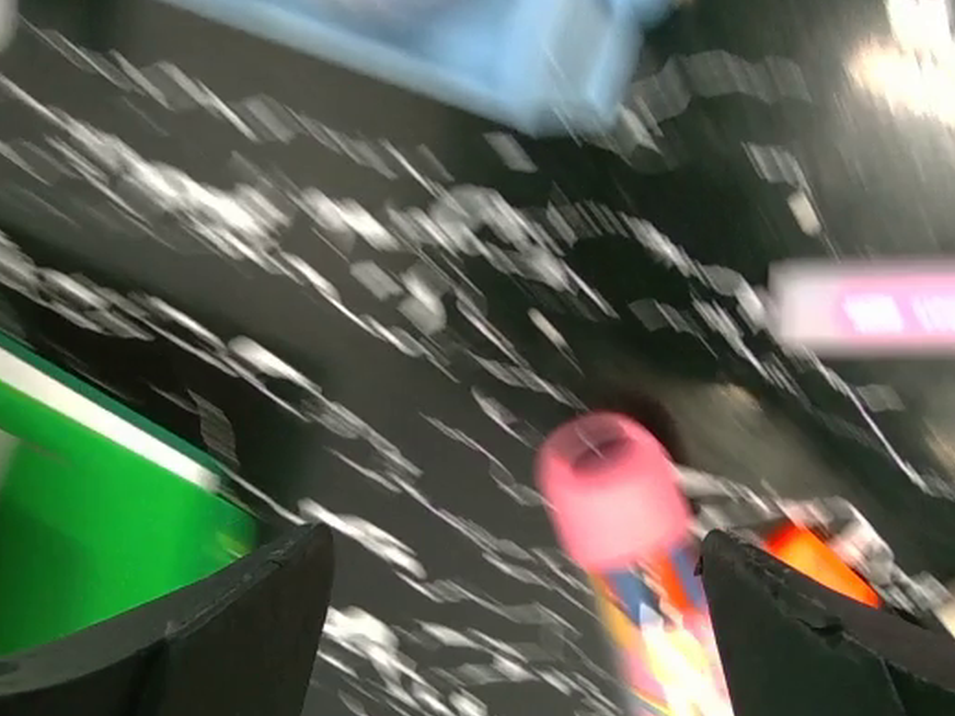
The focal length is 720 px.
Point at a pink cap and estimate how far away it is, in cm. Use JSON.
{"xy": [608, 483], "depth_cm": 22.4}
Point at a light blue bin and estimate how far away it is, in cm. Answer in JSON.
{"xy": [543, 65], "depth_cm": 16.5}
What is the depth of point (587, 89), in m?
0.209
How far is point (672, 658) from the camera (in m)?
0.236
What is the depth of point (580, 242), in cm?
23.8
